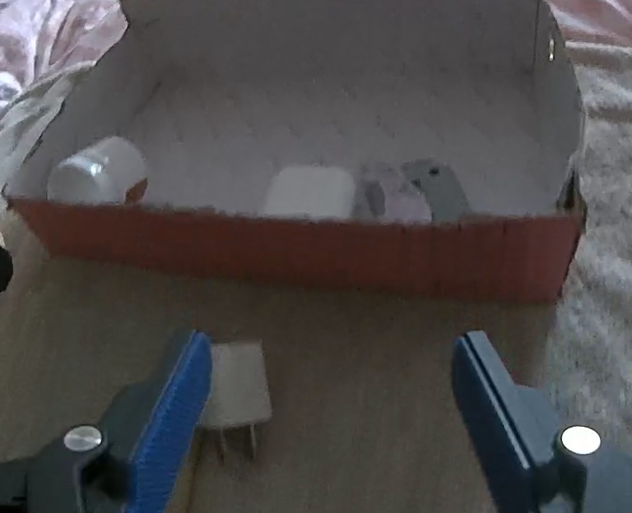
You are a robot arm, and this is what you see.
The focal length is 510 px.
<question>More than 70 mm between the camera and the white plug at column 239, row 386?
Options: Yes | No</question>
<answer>Yes</answer>
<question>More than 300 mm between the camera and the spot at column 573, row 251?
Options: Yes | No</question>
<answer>No</answer>
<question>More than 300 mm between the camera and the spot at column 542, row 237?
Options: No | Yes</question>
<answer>No</answer>
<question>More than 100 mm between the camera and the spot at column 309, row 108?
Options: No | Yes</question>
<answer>Yes</answer>
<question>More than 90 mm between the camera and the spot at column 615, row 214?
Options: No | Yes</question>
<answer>Yes</answer>
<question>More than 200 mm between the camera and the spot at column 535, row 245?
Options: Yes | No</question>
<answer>No</answer>
